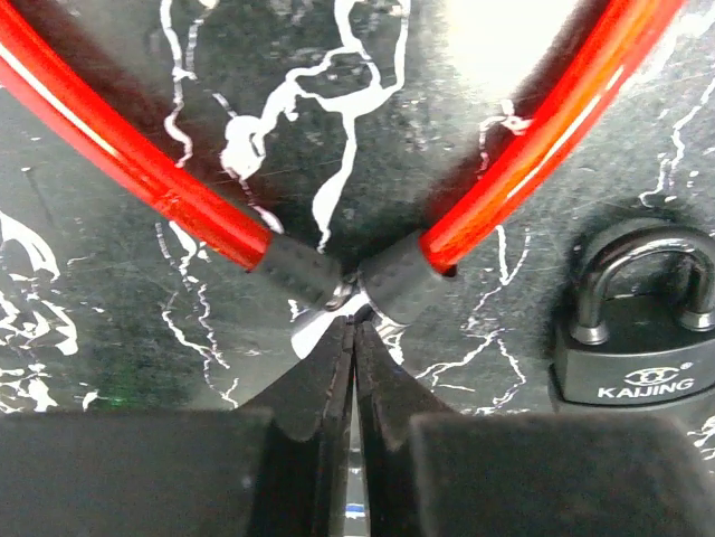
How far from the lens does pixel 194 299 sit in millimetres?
180

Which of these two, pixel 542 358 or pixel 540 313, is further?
pixel 542 358

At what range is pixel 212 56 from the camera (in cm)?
11.6

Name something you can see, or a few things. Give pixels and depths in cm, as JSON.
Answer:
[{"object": "worktop", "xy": [521, 34], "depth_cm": 11.1}]

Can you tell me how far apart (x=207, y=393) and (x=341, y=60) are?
0.171 m

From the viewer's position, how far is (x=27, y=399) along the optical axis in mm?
240

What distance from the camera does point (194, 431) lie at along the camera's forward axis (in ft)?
0.108

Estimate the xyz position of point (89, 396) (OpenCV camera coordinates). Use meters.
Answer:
(-0.132, 0.063, 0.236)

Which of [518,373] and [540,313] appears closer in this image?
[540,313]

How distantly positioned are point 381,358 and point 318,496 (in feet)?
0.180

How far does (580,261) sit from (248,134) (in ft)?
0.373

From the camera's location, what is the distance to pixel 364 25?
0.362 ft

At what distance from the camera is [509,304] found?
0.178m

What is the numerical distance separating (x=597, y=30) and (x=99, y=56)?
11.6cm

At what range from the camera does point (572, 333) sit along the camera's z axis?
16.4 centimetres

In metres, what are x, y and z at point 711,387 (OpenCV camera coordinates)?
(0.128, 0.043, 0.171)

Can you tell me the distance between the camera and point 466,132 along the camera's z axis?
5.07 inches

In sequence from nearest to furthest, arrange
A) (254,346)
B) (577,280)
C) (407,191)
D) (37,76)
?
(37,76), (407,191), (577,280), (254,346)
